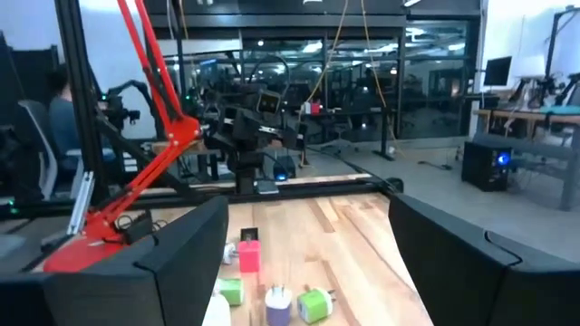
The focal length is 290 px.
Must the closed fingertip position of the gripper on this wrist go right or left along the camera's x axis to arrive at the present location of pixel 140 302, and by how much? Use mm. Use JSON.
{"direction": "left", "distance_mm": 38}

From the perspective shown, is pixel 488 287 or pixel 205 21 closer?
pixel 488 287

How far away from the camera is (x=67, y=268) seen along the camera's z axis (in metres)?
0.449

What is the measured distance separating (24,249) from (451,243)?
2.390ft

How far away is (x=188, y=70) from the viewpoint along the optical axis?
3.388 m

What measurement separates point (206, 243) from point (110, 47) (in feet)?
10.634

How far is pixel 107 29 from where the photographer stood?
2659 mm

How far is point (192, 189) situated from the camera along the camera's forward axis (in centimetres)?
75.8

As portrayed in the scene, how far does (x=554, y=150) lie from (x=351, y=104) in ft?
7.263

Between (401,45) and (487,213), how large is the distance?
2.596 m

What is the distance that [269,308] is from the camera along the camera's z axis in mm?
355

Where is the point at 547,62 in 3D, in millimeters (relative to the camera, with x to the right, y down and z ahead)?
(2893, -1096, 3282)

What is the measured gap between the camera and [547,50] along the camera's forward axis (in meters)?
3.357

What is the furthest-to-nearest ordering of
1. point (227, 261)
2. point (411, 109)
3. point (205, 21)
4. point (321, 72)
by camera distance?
point (411, 109) → point (321, 72) → point (205, 21) → point (227, 261)

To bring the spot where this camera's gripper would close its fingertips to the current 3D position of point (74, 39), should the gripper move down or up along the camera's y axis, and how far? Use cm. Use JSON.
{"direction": "up", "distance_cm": 27.6}

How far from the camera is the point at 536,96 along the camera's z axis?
2.978m

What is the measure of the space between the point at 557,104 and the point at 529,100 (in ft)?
0.852

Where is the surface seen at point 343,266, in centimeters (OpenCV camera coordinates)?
(8.6, 17.1, 47.9)

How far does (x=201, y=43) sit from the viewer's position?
12.008 feet

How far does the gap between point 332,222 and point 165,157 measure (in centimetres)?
36.0

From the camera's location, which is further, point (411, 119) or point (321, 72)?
point (411, 119)

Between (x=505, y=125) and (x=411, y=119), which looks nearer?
(x=505, y=125)

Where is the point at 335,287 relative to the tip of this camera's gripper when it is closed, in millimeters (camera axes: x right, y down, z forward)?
(56, 166, 320)

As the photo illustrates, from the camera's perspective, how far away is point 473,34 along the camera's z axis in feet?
13.734

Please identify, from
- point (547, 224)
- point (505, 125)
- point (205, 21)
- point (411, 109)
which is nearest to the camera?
point (547, 224)

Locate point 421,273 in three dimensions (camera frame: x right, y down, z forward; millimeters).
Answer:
(39, 34, 87)

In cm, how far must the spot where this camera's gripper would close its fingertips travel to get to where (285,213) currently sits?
59.3
